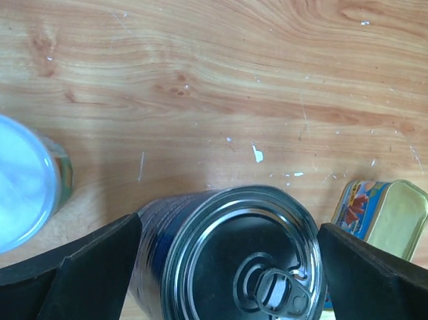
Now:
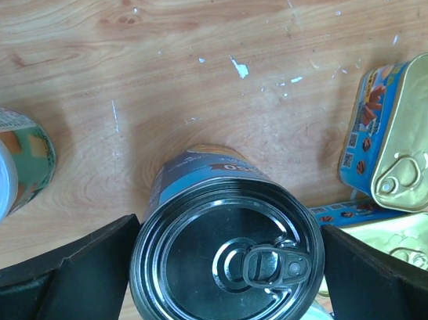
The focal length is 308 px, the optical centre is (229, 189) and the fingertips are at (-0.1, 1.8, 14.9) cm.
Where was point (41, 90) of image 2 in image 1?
[82, 126]
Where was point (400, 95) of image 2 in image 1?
[382, 207]
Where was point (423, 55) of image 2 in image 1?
[400, 181]
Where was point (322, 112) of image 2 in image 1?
[313, 205]
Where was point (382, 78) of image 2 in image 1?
[366, 190]
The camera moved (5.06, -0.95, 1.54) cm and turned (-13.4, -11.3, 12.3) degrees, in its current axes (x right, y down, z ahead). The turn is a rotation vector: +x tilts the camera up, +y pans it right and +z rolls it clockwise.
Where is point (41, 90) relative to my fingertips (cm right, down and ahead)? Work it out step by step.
In image 1: (82, 126)
Lens distortion: small
Corrected for the turn = (82, 126) rotated by (13.4, 11.3, -12.3) degrees = (127, 81)
Shift in x = 127 - 41 = 86 px
Pixels from centre = 127 - 229 = -102 px
Depth = (focal length * move right - pixels from centre * move ahead) / shift = (308 * 5.06 - (-102) * 1.54) / 86 = (1558.48 - (-157.08)) / 86 = 1715.56 / 86 = 19.9 cm
Right of the camera ~ -12.3 cm
Down from the camera ~ -6.5 cm
Offset = (right, down, depth) - fingertips = (-12.3, -6.5, 19.9) - (-0.1, 1.8, 14.9) = (-12.2, -8.3, 5.0) cm
Between the fingers? no
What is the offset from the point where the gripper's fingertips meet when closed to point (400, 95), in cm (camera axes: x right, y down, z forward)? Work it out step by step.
In image 1: (382, 207)
Lens distortion: small
Corrected for the turn = (382, 207) rotated by (13.4, 11.3, -12.3) degrees = (465, 86)
Shift in x = 465 - 400 = 65 px
Pixels from centre = 465 - 229 = 236 px
Depth = (focal length * move right - pixels from centre * move ahead) / shift = (308 * 5.06 - 236 * 1.54) / 65 = (1558.48 - 363.44) / 65 = 1195.04 / 65 = 18.4 cm
Right of the camera = (x - centre x) * depth / focal length = (400 - 229) * 18.4 / 308 = 10.2 cm
Down from the camera = (y - centre y) * depth / focal length = (95 - 189) * 18.4 / 308 = -5.6 cm
Offset = (right, down, depth) - fingertips = (10.2, -5.6, 18.4) - (-0.1, 1.8, 14.9) = (10.3, -7.4, 3.5) cm
Between the fingers? no
